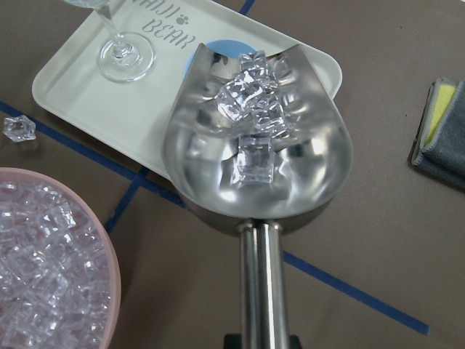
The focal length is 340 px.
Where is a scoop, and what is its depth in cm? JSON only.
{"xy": [312, 159], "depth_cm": 17.1}
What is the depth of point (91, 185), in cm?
35.8
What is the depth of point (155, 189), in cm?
35.7
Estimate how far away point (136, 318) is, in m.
0.317
